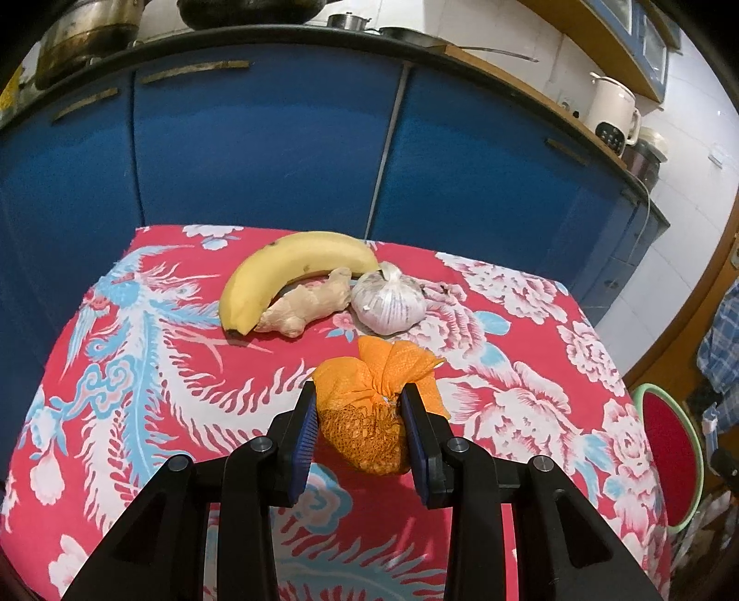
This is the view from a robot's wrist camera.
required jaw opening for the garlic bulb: 5.0 cm
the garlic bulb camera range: 18.8 cm
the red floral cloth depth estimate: 13.9 cm
